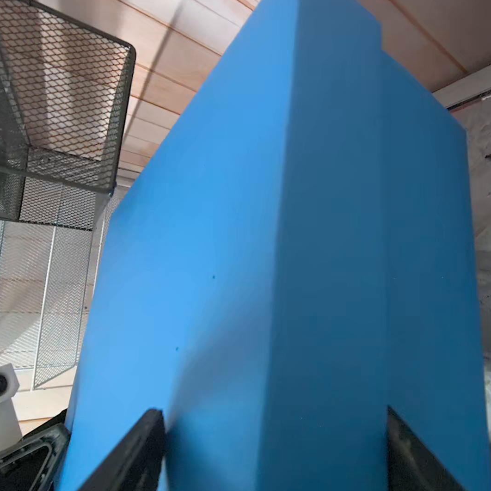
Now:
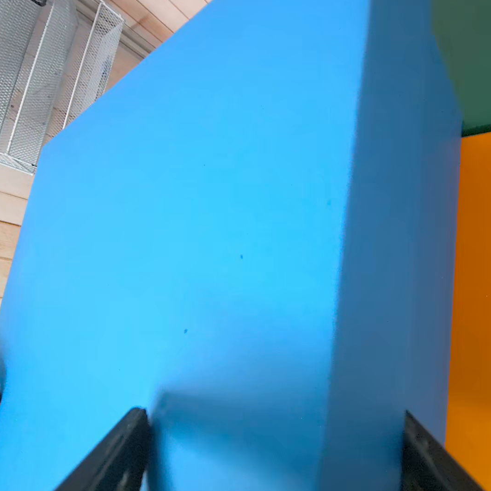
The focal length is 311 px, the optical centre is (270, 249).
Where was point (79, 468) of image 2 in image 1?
on the gripper
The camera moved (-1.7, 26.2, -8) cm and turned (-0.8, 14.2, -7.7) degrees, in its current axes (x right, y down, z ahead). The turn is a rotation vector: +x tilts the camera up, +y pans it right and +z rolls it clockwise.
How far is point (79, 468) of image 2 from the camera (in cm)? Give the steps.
In image 1: it moves with the camera, so can't triangulate
Estimated depth ~ 7.1 cm
